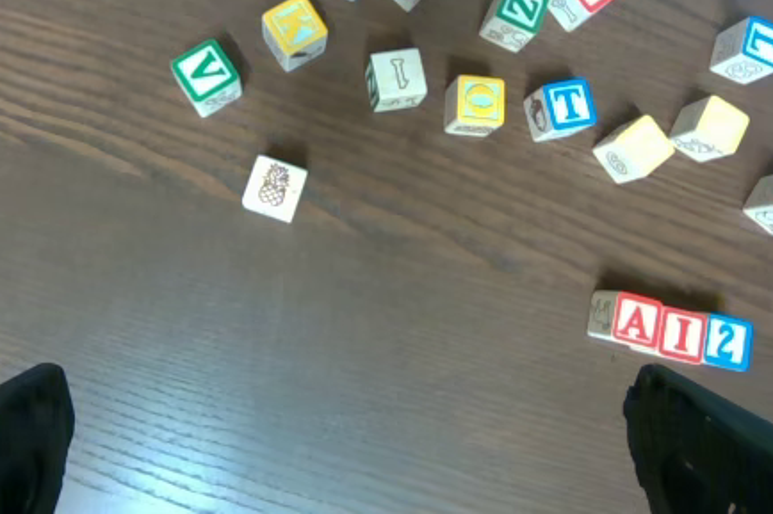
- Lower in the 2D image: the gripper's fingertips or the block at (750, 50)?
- The gripper's fingertips
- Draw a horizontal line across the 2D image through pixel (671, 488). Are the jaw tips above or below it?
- Above
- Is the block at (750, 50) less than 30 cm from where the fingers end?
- Nope
